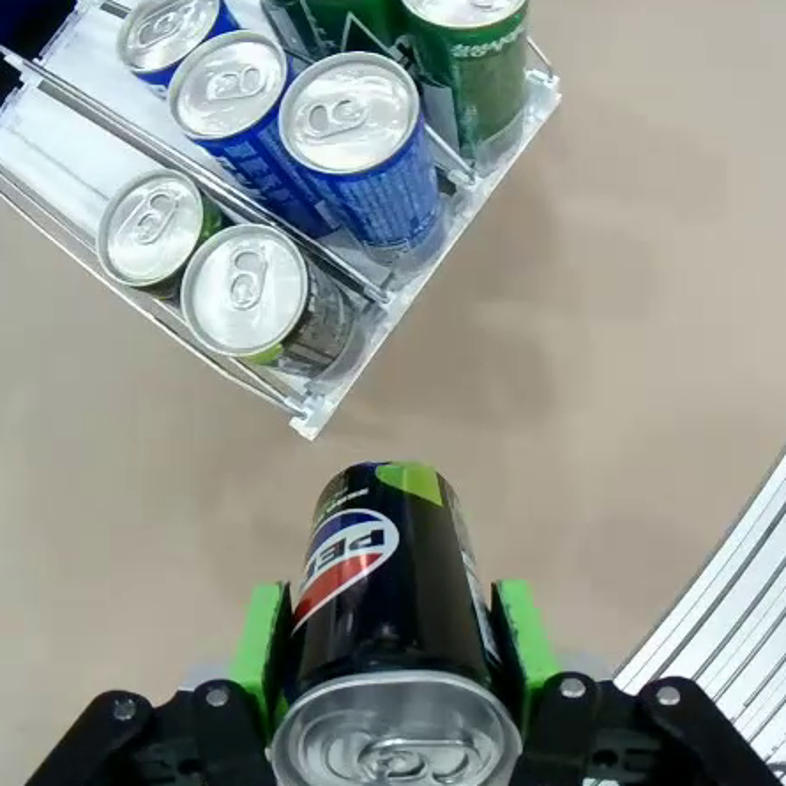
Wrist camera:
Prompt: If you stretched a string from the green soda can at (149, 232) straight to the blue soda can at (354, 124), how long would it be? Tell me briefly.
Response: About 9.8 cm apart.

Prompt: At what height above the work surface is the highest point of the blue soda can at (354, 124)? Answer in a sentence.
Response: Its top is 14.5 cm up.

